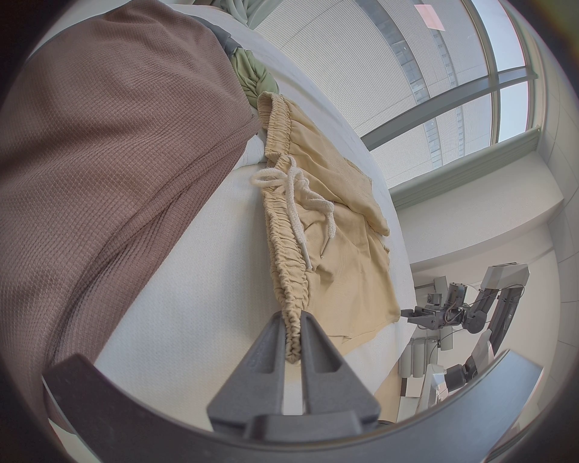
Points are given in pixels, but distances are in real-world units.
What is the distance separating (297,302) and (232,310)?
0.164 feet

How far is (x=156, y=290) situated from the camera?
71 mm

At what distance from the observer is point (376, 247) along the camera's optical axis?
0.331 m

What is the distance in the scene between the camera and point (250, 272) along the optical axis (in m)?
0.121

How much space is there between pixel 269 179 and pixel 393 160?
5.958 feet

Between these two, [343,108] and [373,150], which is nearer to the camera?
[343,108]

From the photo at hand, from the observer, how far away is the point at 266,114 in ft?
0.616

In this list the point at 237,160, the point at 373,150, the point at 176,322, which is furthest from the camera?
the point at 373,150

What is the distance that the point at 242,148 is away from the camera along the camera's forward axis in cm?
13.0

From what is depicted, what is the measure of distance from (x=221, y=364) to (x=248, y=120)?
21.1cm

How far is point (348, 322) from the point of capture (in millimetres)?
181

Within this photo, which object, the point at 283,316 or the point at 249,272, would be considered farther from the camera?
the point at 249,272

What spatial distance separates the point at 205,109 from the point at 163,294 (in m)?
0.136

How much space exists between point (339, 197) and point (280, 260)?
0.148 meters

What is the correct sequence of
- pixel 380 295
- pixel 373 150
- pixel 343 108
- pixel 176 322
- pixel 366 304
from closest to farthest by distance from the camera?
pixel 176 322 → pixel 366 304 → pixel 380 295 → pixel 343 108 → pixel 373 150

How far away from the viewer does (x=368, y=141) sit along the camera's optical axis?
4.059 feet

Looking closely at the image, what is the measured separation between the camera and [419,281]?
190.7 centimetres

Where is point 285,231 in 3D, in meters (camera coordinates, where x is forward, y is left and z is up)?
(0.112, 0.003, 0.000)

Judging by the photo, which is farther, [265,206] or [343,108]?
[343,108]

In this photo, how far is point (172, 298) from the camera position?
76 mm

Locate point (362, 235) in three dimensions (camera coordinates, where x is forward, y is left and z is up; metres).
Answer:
(0.273, -0.136, -0.007)

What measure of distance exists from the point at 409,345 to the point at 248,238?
2607mm

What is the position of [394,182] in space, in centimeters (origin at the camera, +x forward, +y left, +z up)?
(162.7, -128.0, 60.0)
